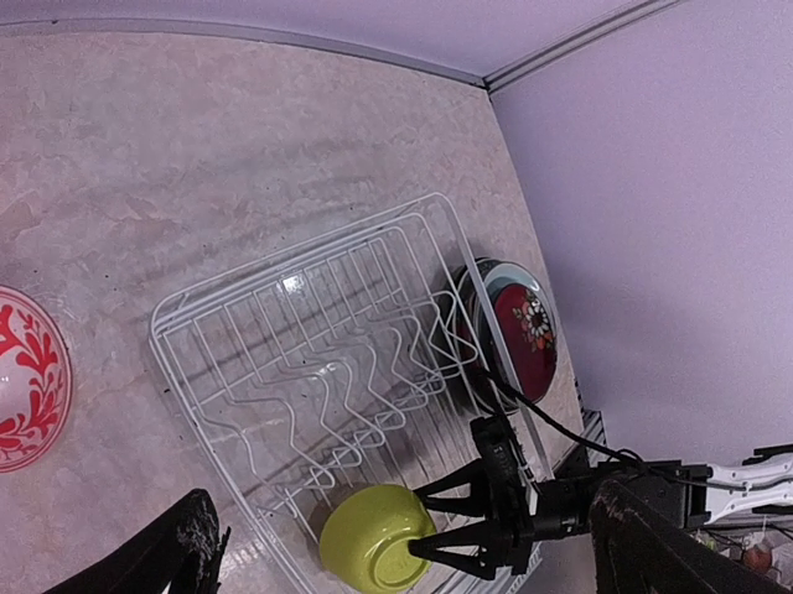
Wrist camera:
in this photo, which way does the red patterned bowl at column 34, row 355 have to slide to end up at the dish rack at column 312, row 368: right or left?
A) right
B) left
A) right
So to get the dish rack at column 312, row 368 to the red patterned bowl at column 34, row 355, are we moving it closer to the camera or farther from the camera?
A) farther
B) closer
B) closer
